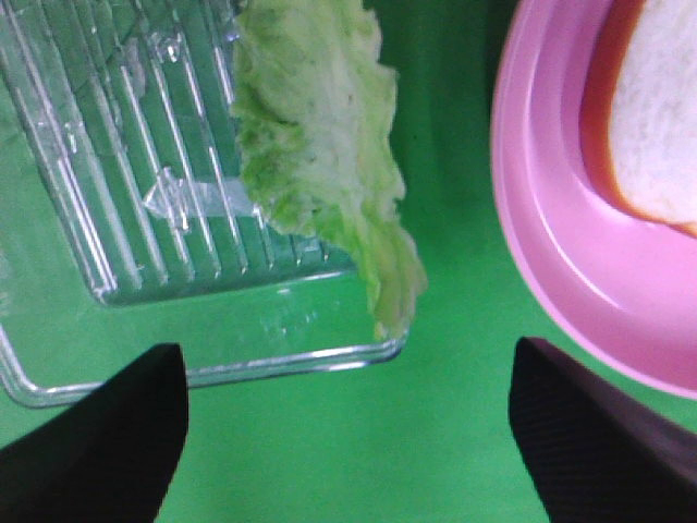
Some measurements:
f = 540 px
How far left/right must the TCP travel to sit in line with the plate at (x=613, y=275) (centimetres)?
Answer:
My estimate is 9.8 cm right.
find the forward offset of the plate from the fingertips along the gripper's axis
Answer in centimetres.
Answer:
7.6 cm along the approach axis.
